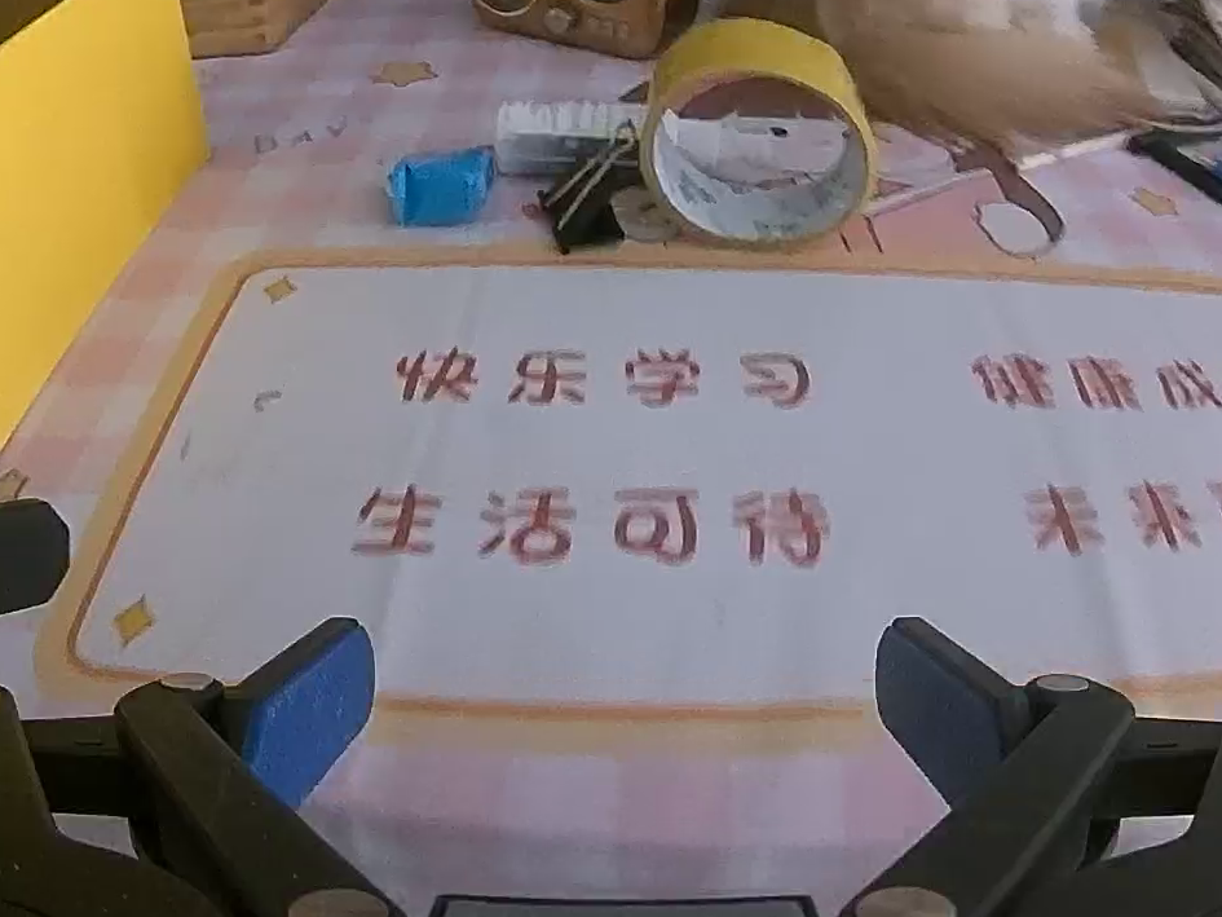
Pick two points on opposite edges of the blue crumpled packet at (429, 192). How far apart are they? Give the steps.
Physical size ≈ 4.3 cm
Endpoints: (388, 198), (493, 183)
Apparent size = sqrt((493 - 388)^2 + (198 - 183)^2) = 106 px
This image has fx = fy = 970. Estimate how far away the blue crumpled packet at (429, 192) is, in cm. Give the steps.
Depth = focal length * physical size / apparent size = 970 * 4.3 / 106 = 39.3 cm
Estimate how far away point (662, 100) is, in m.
0.33
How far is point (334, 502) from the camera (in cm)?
27.6
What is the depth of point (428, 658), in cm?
23.7
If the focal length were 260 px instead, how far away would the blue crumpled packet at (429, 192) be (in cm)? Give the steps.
Depth = focal length * physical size / apparent size = 260 * 4.3 / 106 = 10.5 cm
